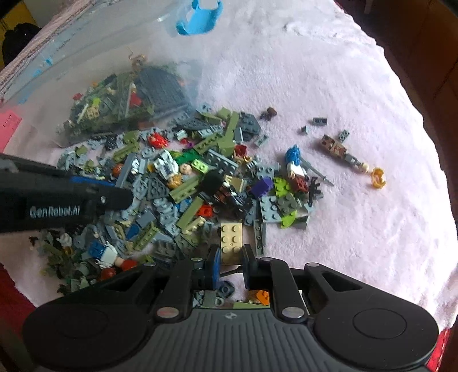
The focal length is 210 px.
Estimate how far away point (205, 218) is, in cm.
19.3
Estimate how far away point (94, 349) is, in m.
0.034
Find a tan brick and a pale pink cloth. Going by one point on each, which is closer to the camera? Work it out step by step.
Tan brick: pixel (230, 239), depth: about 14.7 cm
Pale pink cloth: pixel (357, 229), depth: about 17.1 cm
Comparison: 14.7 < 17.1
Answer: tan brick
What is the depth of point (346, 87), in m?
0.237
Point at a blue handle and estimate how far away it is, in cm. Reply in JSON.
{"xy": [198, 17], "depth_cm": 15.0}
